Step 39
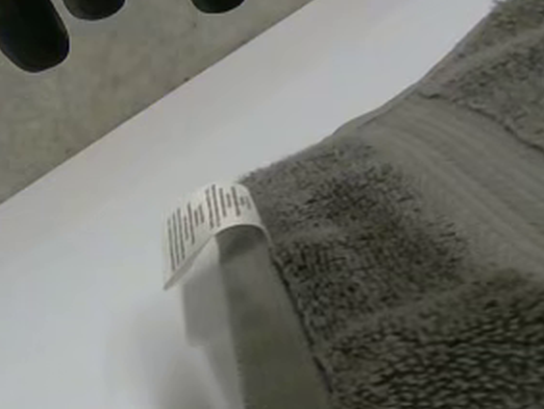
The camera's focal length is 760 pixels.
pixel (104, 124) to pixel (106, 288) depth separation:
0.26 m.
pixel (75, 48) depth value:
0.59 m.
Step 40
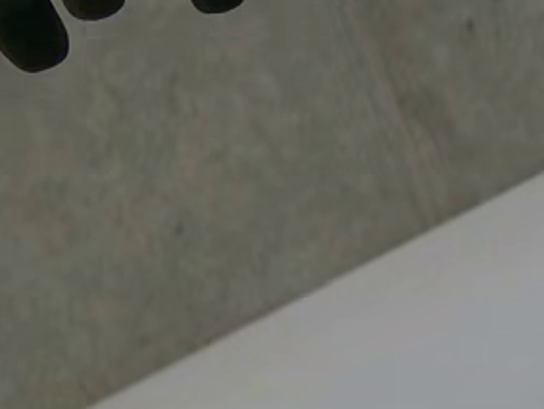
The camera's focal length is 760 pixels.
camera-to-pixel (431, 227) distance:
0.68 m.
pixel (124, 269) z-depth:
0.63 m.
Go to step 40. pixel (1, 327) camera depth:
0.61 m.
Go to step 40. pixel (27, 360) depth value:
0.62 m.
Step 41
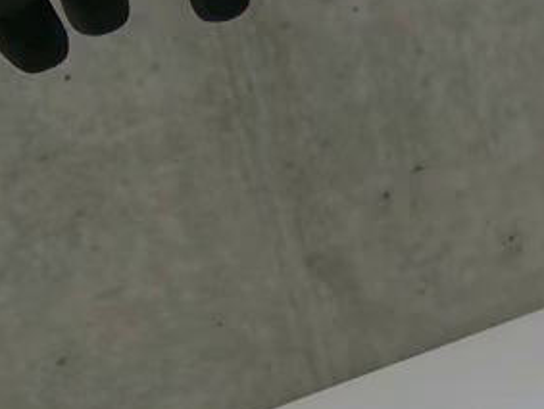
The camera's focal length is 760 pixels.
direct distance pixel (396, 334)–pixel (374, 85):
0.23 m.
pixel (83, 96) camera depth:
0.62 m.
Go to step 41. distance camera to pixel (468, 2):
0.70 m.
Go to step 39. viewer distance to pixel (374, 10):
0.52 m.
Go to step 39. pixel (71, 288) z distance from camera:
0.38 m.
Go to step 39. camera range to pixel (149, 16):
0.60 m.
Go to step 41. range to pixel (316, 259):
0.67 m.
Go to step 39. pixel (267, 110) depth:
0.45 m.
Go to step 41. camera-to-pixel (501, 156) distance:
0.71 m.
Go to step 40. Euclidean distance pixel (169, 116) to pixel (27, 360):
0.23 m.
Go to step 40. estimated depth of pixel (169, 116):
0.62 m.
